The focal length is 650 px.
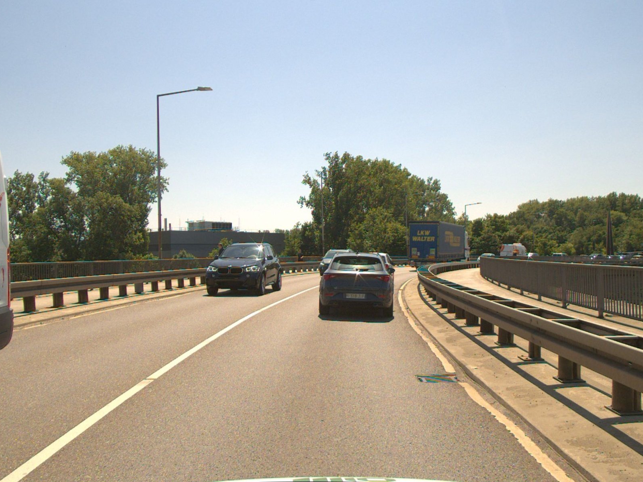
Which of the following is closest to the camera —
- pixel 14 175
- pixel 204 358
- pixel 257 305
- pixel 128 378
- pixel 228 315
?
pixel 14 175

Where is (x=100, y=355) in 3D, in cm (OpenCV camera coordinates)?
(-307, 152, 896)

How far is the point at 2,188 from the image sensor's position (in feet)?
21.2

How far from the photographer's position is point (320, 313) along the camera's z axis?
14817 mm

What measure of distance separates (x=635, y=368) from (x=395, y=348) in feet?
18.4

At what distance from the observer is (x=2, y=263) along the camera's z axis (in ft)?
20.8

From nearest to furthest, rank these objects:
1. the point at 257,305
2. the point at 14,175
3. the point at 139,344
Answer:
the point at 14,175 → the point at 139,344 → the point at 257,305

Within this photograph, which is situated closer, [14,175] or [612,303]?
[14,175]

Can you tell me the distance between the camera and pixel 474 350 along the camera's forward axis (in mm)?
9467

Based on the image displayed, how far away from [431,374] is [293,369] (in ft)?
5.65

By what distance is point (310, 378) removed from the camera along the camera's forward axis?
7.70m

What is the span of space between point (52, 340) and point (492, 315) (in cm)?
692

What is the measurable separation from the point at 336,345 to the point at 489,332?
2.60m

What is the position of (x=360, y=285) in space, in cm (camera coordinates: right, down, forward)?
(84, 91, 1401)

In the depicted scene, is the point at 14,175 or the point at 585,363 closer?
the point at 585,363

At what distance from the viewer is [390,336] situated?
11820 millimetres

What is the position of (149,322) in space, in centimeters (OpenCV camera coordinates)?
(-353, 160, 1325)

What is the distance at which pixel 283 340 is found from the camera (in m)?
11.0

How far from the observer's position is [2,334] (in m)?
6.59

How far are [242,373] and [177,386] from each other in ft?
3.39

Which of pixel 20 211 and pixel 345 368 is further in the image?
pixel 345 368

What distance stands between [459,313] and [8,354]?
9.20 meters

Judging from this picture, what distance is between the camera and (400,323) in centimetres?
1397
